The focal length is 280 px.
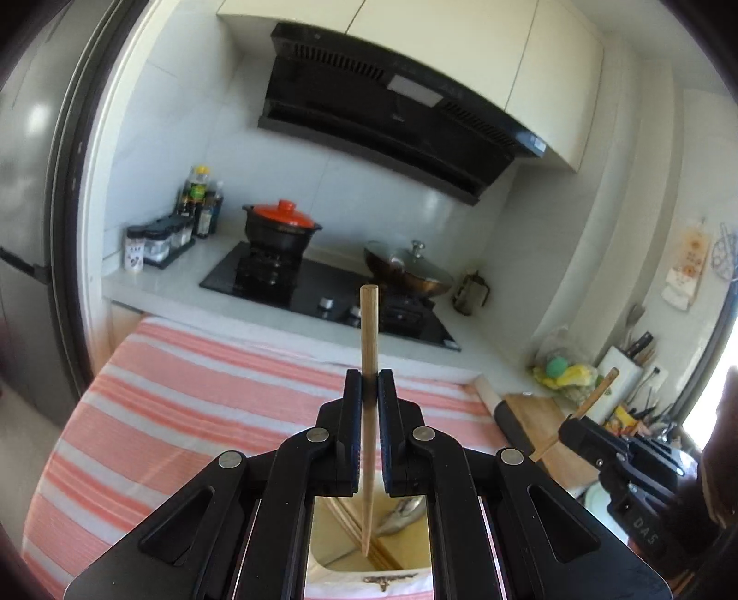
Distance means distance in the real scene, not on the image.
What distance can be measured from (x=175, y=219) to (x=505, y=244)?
122.1 cm

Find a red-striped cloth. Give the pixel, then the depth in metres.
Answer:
(185, 393), 0.394 metres

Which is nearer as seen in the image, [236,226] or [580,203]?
[580,203]

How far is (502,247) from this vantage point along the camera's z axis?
110.8 centimetres

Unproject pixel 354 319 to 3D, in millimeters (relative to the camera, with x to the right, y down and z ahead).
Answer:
(-32, 36, 755)

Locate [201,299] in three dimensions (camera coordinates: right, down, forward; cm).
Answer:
(-37.1, -1.3, 56.5)

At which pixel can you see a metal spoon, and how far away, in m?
[401, 513], 0.294 m

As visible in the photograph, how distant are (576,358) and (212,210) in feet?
4.395

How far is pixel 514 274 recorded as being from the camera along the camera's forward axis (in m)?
1.003

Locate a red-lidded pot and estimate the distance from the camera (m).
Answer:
[282, 226], 0.716 m

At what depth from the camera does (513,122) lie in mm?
649

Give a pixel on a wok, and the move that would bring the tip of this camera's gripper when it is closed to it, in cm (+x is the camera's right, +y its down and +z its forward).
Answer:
(406,270), offset (11.1, -13.1, 65.3)

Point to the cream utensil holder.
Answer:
[369,579]

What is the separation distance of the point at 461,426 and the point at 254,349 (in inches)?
19.47

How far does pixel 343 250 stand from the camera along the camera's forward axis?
44.57 inches

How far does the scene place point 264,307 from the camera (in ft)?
2.116

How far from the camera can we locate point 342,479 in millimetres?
59

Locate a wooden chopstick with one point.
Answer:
(369, 323)

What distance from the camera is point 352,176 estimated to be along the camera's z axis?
1.008m

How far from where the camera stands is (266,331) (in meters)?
0.580

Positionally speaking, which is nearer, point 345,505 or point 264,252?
point 345,505

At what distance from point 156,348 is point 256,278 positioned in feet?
1.183

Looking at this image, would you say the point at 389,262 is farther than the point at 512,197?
No
